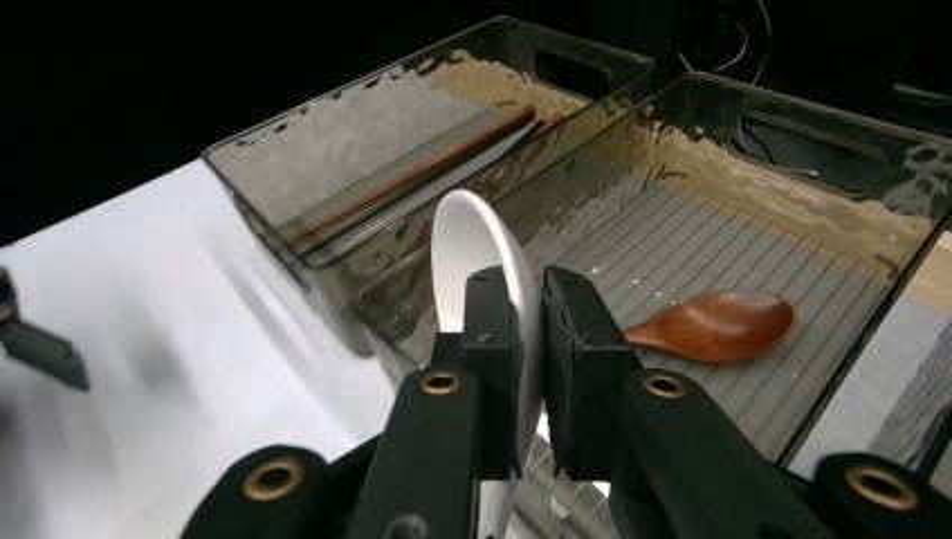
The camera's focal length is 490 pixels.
The wooden spoon — how wide is it in reality?
[A] 52mm [B] 36mm
Answer: B
Quick one: depth of the wooden spoon?
[A] 111mm [B] 239mm
Answer: B
